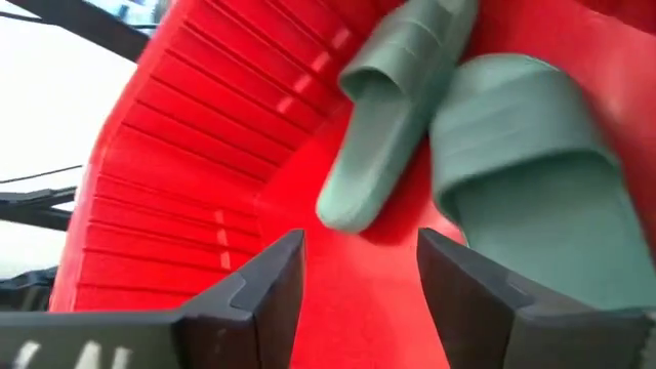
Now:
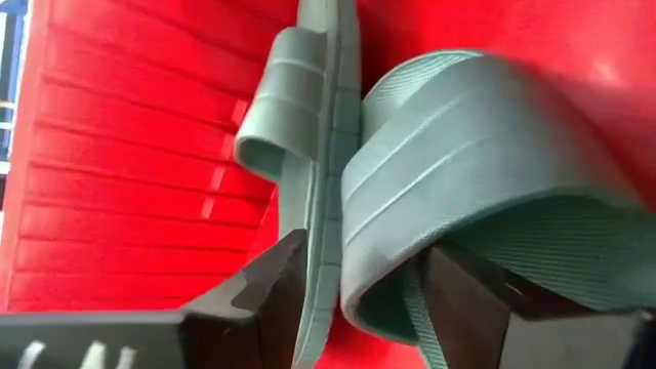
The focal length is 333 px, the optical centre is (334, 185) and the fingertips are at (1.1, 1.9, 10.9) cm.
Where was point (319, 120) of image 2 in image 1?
[425, 74]
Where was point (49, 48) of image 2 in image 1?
out of view
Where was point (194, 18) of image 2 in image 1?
out of view
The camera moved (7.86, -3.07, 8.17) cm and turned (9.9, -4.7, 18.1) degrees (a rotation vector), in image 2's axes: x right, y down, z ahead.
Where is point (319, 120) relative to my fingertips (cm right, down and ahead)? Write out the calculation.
Same point in image 1: (425, 74)
Lens distortion: small
Corrected for the turn = (425, 74) rotated by (-9.9, 4.7, -18.1) degrees = (420, 107)
Disparity in x = 420 − 319 = 101 px
Pixels from centre = 420 − 334 = 86 px
Depth = (focal length × move right − pixels from centre × move ahead) ÷ disparity = (333 × 7.86 − 86 × 8.17) ÷ 101 = (2617.38 − 702.62) ÷ 101 = 1914.76 ÷ 101 = 19.0 cm
Right of the camera = (x − centre x) × depth ÷ focal length = (319 − 334) × 19.0 ÷ 333 = -0.9 cm
Down from the camera = (y − centre y) × depth ÷ focal length = (120 − 185) × 19.0 ÷ 333 = -3.7 cm
Offset = (right, down, depth) − fingertips = (-0.9, -3.7, 19.0) − (1.1, 1.9, 10.9) = (-2.0, -5.6, 8.1) cm
If I closed now, would that point be between the fingertips? no
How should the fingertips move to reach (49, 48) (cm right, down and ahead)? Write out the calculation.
Same point in image 1: out of view, so can't triangulate
Estimated depth ≈ 21.3 cm
Right of the camera ≈ -18.5 cm
Down from the camera ≈ -8.9 cm
Offset = (right, down, depth) − fingertips = (-18.5, -8.9, 21.3) − (1.1, 1.9, 10.9) = (-19.6, -10.8, 10.4) cm
If I closed now, would that point be between the fingertips? no
